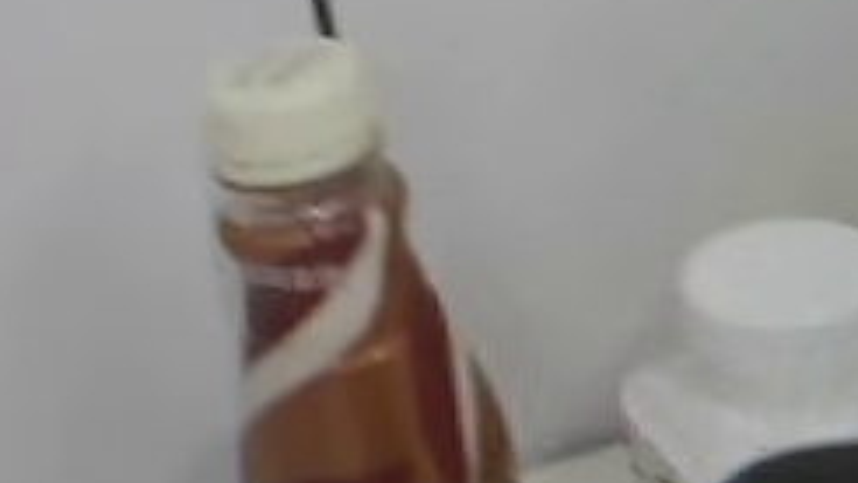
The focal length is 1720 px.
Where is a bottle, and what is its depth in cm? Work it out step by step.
Position in the image: (379, 456)
Edges: (242, 439), (483, 379)
Span in the image = sqrt((483 - 242)^2 + (439 - 379)^2) = 248 px
Actual span ≈ 5.0 cm
Depth = focal length * actual span / span in the image = 1720 * 5.0 / 248 = 34.7 cm
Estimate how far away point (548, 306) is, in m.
0.462
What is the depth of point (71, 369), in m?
0.423
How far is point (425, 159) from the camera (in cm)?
43.5
